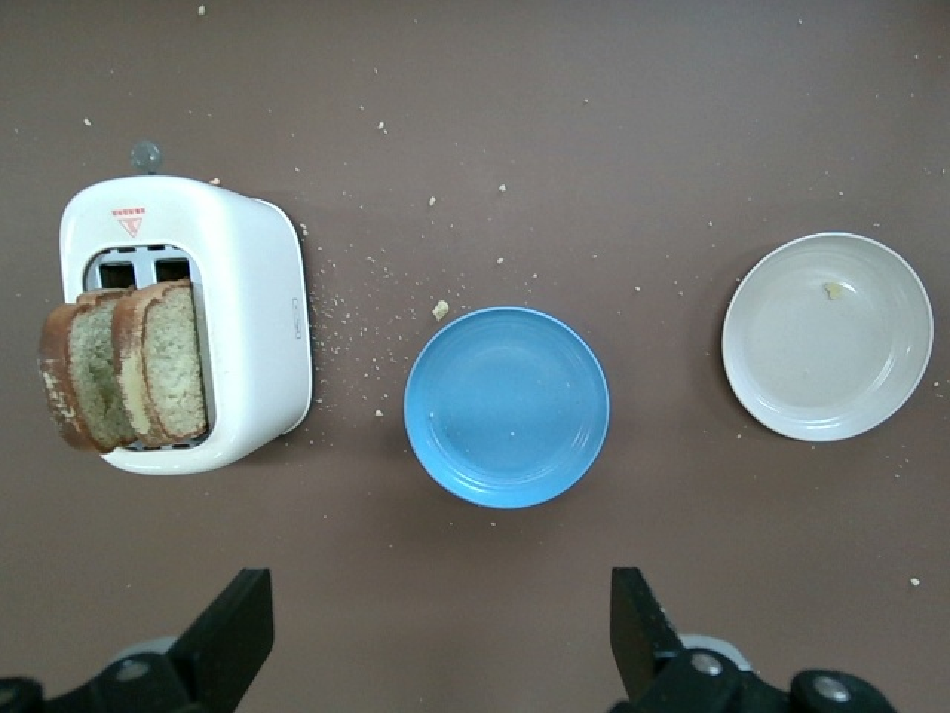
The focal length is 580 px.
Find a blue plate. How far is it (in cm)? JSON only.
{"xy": [506, 389], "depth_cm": 57.0}
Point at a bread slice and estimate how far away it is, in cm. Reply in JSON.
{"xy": [153, 320], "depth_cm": 36.3}
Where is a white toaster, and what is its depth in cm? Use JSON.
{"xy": [140, 230], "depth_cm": 40.6}
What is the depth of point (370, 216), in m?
0.56
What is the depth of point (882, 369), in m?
0.55
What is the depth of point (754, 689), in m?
0.10
